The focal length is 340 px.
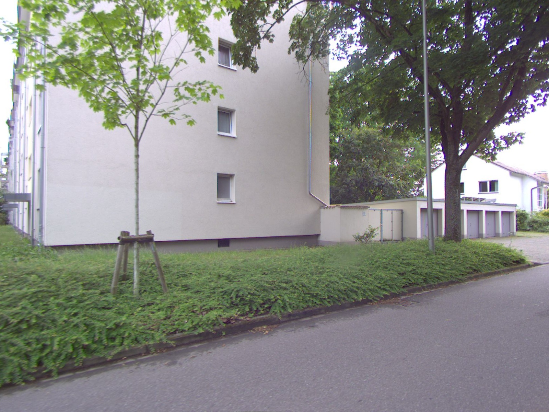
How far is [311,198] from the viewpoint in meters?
17.4

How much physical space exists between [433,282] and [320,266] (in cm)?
295

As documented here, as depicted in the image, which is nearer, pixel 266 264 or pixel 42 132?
pixel 266 264

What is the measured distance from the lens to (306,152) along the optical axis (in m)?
17.2

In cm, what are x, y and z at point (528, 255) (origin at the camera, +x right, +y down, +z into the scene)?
(984, 184, 1364)

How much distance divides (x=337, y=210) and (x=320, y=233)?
1.57 meters

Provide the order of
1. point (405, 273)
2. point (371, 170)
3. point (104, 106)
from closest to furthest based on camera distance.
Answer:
point (104, 106) < point (405, 273) < point (371, 170)

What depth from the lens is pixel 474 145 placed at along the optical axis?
43.2 ft

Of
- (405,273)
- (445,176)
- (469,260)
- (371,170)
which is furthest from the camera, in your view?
(371,170)

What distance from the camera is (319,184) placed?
58.7 feet

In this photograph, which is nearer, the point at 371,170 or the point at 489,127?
the point at 489,127

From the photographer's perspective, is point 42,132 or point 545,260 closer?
point 42,132

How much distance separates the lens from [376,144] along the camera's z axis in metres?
29.7

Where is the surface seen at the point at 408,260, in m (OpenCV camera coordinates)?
(3.12, 1.21, 8.06)

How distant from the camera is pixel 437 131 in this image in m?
13.5

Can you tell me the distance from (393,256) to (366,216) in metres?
10.3

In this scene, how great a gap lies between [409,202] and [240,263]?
16.0 m

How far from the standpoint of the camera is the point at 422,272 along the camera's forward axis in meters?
8.00

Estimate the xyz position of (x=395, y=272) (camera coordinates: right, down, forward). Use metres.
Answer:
(2.63, 1.39, 7.49)

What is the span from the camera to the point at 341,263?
7.16 metres

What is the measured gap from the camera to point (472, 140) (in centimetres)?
1165

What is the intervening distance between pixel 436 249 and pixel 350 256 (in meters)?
3.42

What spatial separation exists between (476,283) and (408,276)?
1730 mm
